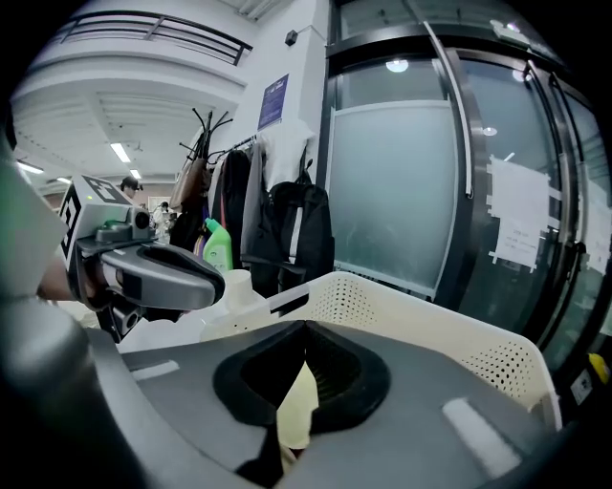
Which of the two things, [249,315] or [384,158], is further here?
[384,158]

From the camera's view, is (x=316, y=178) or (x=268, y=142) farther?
(x=316, y=178)

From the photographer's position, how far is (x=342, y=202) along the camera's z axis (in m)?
1.031

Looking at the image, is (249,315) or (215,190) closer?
(249,315)

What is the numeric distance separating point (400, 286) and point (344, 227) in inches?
22.12

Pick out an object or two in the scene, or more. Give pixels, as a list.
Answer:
- yellow towel (298, 410)

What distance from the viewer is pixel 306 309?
0.231 metres

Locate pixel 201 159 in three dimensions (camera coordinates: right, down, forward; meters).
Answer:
(-0.581, -0.489, 0.633)

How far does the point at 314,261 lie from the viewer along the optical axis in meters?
0.492

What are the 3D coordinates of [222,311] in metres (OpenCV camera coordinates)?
(-0.228, 0.178, 0.347)

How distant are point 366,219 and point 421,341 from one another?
2.902 ft

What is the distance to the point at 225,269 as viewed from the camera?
15.93 inches

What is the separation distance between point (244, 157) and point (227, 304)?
28.87 inches

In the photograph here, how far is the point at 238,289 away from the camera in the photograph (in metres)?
0.336

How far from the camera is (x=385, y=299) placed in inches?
8.46

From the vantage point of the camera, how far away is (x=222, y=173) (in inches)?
27.37

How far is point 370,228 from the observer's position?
3.062 ft

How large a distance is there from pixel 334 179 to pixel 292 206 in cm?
61.8
